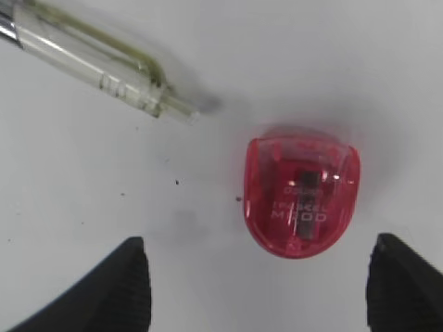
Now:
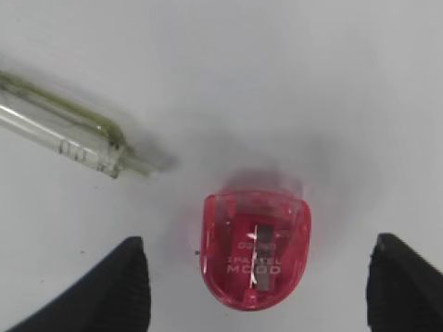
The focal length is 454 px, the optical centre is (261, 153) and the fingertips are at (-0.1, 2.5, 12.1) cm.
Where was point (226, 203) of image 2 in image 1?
[271, 147]
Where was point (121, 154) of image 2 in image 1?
[163, 92]
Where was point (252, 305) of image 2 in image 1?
[296, 253]
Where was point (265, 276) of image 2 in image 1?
[310, 224]
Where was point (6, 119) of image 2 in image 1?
[44, 51]
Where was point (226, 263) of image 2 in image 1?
[271, 209]
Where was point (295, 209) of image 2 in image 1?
[342, 155]
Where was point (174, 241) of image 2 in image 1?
[216, 186]
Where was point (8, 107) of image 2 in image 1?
[46, 38]
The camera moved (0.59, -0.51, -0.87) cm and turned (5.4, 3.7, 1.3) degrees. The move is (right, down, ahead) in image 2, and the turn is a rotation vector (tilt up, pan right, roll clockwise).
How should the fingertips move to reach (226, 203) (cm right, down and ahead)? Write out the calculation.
Same point in image 1: (271, 147)
Lens distortion: small
Without the rotation = (271, 147) rotated by (-5.4, -3.7, -1.3) degrees = (242, 190)
Parallax in x = 242 - 226 = 16 px
Pixels from centre = 242 - 261 = -19 px
Depth = (focal length * move right - pixels from centre * move ahead) / parallax = (454 * 0.59 - (-19) * (-0.87)) / 16 = (267.86 - 16.53) / 16 = 251.33 / 16 = 15.7 cm
Right of the camera = (x - centre x) * depth / focal length = (226 - 261) * 15.7 / 454 = -1.2 cm
Down from the camera = (y - centre y) * depth / focal length = (203 - 153) * 15.7 / 454 = 1.7 cm
Offset = (right, down, depth) - fingertips = (-1.2, 1.7, 15.7) - (-0.1, 2.5, 12.1) = (-1.1, -0.8, 3.6) cm
Is that point where the fingertips would close? no
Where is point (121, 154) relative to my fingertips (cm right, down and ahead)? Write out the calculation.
Same point in image 1: (163, 92)
Lens distortion: small
Without the rotation = (163, 92) rotated by (-5.4, -3.7, -1.3) degrees = (132, 137)
Parallax in y = 137 - 154 = -17 px
Pixels from centre = 137 - 153 = -16 px
Depth = (focal length * move down - pixels from centre * move ahead) / parallax = (454 * (-0.51) - (-16) * (-0.87)) / (-17) = (-231.54 - 13.92) / (-17) = -245.46 / (-17) = 14.4 cm
Right of the camera = (x - centre x) * depth / focal length = (121 - 261) * 14.4 / 454 = -4.4 cm
Down from the camera = (y - centre y) * depth / focal length = (154 - 153) * 14.4 / 454 = 0.0 cm
Offset = (right, down, depth) - fingertips = (-4.4, 0.0, 14.4) - (-0.1, 2.5, 12.1) = (-4.3, -2.5, 2.3) cm
Is that point where the fingertips would close? no
